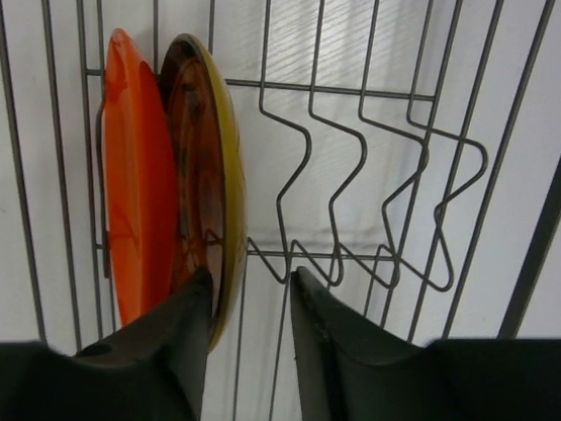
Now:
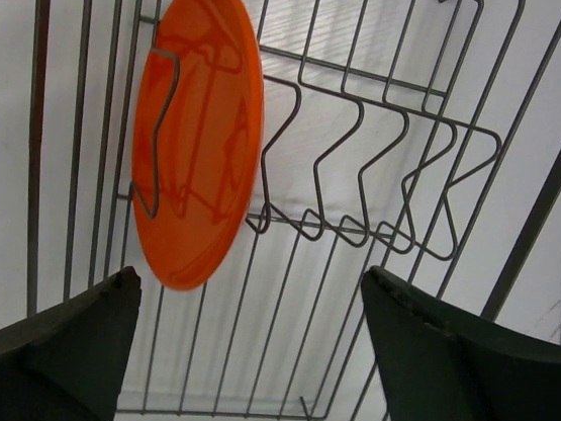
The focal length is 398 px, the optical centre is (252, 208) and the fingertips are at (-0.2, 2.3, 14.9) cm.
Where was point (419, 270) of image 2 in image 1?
[425, 304]
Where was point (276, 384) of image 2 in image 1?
[298, 415]
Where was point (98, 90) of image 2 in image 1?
[76, 146]
